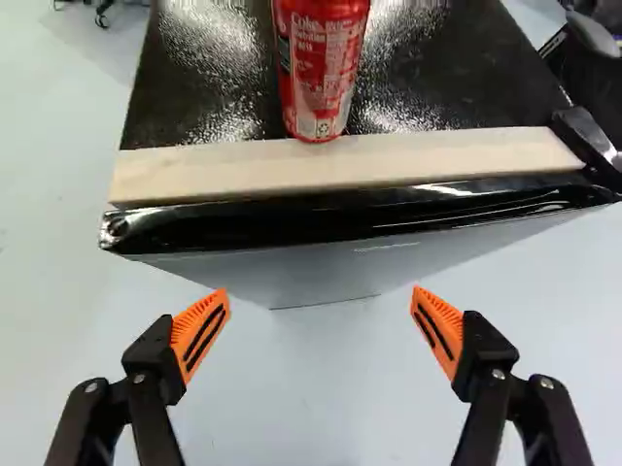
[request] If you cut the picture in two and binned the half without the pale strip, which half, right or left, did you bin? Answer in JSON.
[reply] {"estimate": "left"}
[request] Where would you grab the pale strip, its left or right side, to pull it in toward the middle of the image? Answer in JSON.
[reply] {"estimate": "left"}
